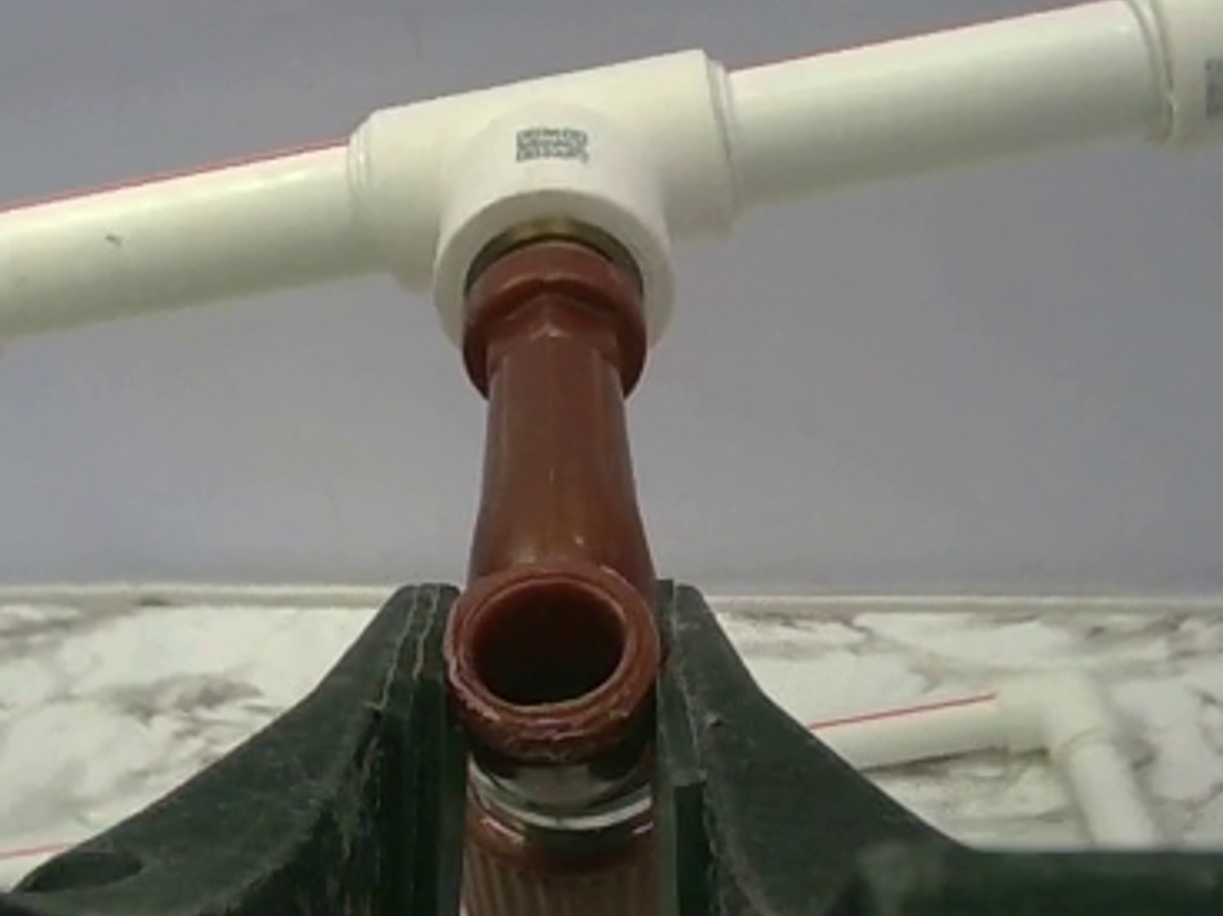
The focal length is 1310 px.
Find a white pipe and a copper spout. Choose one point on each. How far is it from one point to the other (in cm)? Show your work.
White pipe: at (1044, 81), depth ≈ 21.5 cm
Copper spout: at (554, 647), depth ≈ 13.3 cm
Gap in the image plane ≈ 11.2 cm
Depth gap = 21.5 - 13.3 = 8.2 cm
Distance = sqrt(gap in the image plane^2 + depth gap^2) = sqrt(11.2^2 + 8.2^2) = 13.9 cm
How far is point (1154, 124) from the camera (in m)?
0.218
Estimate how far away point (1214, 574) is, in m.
0.638
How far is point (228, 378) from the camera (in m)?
0.720
